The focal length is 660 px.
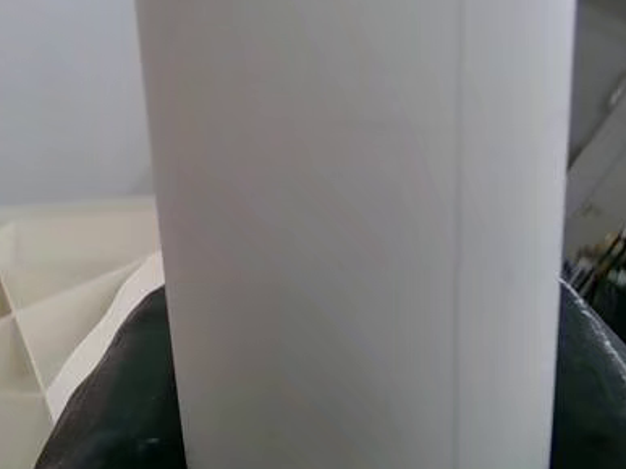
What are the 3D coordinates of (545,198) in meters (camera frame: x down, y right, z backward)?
(-0.004, 0.023, -0.066)

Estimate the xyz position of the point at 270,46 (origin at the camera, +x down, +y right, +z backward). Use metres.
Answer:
(-0.017, -0.004, -0.061)

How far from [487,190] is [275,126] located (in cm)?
2.1

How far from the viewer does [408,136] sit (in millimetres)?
61

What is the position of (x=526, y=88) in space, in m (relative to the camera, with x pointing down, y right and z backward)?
(-0.014, 0.020, -0.064)

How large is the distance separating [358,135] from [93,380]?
3.7cm

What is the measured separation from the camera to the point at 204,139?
0.06m

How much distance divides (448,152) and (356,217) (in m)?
0.01

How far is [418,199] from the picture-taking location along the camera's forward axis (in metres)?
0.06

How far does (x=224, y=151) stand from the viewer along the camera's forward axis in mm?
63

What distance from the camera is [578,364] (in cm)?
6.5

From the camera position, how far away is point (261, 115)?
0.06 m

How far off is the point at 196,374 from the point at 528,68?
42 mm

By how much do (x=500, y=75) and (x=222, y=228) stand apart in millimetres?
30

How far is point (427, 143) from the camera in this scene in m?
0.06

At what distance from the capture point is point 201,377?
0.06m

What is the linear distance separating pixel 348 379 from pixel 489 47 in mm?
33

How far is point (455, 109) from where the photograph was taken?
62 millimetres
